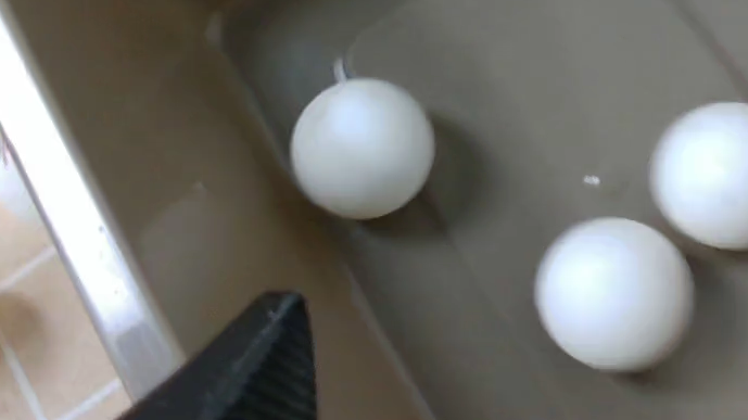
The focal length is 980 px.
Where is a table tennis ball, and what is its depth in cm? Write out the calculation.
Pixel: (612, 288)
Opposite edges: (535, 295), (693, 295)
Apparent span = 693 − 535 = 158 px
Physical span ≈ 4.2 cm
Distance = focal length × physical span / apparent span = 980 × 4.2 / 158 = 26.1 cm
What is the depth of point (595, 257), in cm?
25.6
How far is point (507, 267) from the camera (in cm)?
28.9
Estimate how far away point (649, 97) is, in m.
0.30
